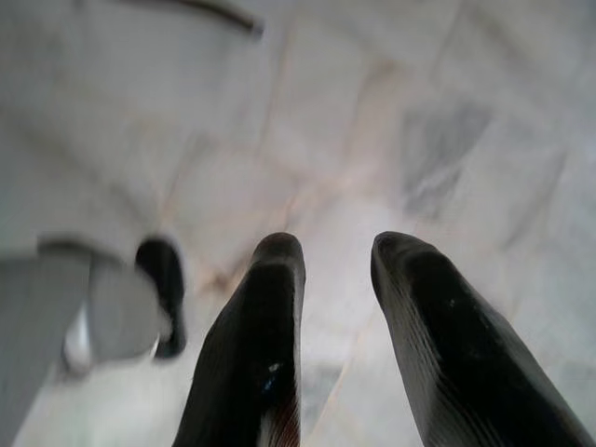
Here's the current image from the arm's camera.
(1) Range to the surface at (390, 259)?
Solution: around 8.2 cm
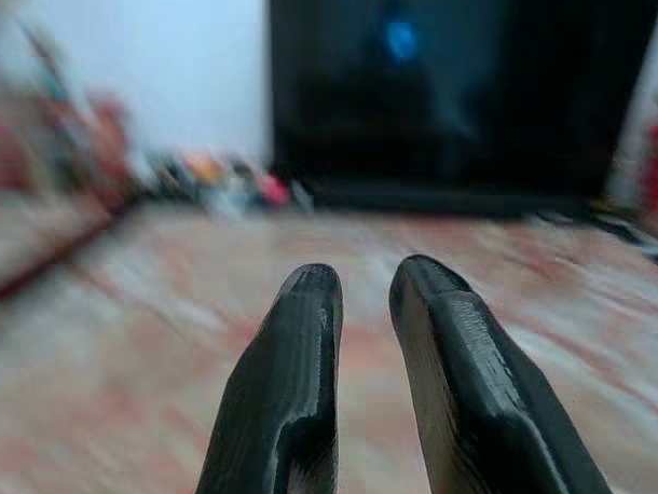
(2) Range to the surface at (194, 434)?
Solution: around 35.3 cm
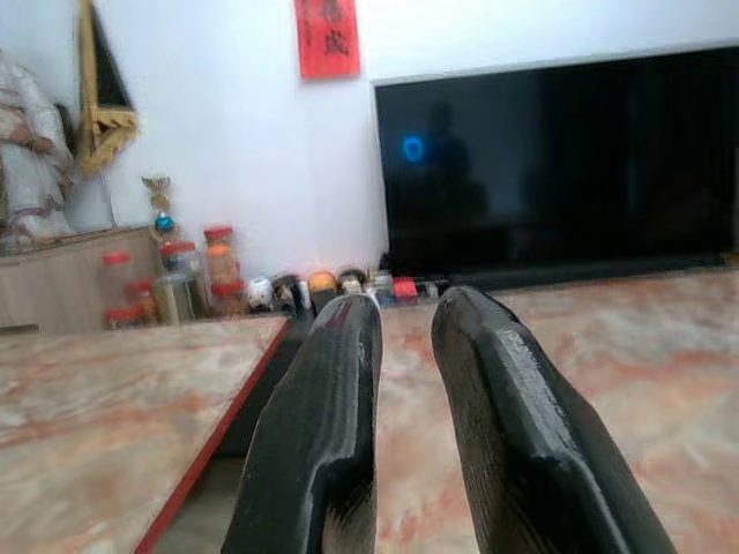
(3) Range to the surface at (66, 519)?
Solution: around 37.9 cm
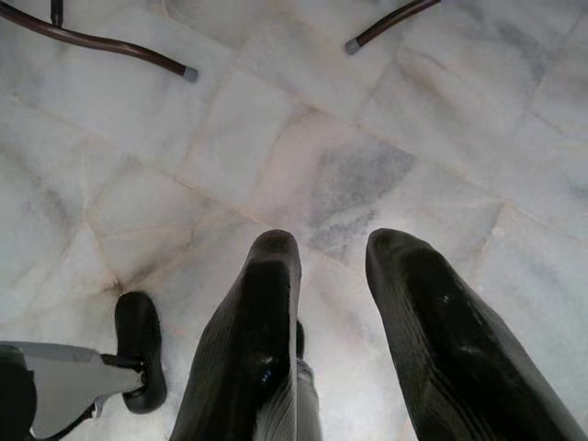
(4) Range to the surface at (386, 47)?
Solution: around 75.4 cm
